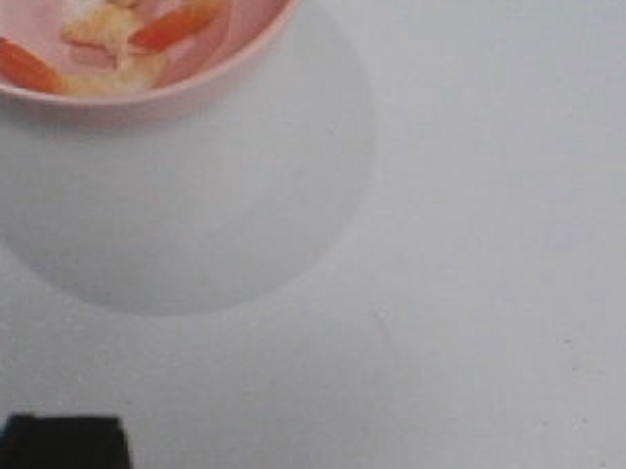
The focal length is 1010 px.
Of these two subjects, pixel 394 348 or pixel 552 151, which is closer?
pixel 394 348

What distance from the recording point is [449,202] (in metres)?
0.34

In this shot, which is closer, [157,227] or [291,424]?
[291,424]

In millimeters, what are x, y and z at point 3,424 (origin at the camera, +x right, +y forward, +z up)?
(-91, 308, -56)

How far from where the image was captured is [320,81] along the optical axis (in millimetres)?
356

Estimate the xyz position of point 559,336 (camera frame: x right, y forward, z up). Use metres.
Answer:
(0.080, 0.328, -0.033)

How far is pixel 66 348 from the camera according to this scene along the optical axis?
318 mm

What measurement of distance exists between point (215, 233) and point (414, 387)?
8.2cm

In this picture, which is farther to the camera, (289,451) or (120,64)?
(120,64)

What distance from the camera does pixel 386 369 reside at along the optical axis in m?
0.32

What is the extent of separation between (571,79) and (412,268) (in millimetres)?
96

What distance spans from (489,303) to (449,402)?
0.04 m

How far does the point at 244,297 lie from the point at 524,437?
9.9cm

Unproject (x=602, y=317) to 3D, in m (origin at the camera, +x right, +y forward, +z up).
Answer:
(0.095, 0.331, -0.028)

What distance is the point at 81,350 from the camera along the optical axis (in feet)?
1.04

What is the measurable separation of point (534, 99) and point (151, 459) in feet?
0.59

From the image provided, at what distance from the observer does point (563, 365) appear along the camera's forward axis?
1.064 ft

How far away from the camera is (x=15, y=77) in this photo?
0.32 metres

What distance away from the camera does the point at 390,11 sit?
0.37m

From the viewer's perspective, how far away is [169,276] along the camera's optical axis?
32.8 cm

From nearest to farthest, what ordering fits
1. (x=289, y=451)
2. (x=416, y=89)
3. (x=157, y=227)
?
1. (x=289, y=451)
2. (x=157, y=227)
3. (x=416, y=89)

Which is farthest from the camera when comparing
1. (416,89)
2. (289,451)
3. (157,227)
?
(416,89)

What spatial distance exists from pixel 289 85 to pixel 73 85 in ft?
0.24
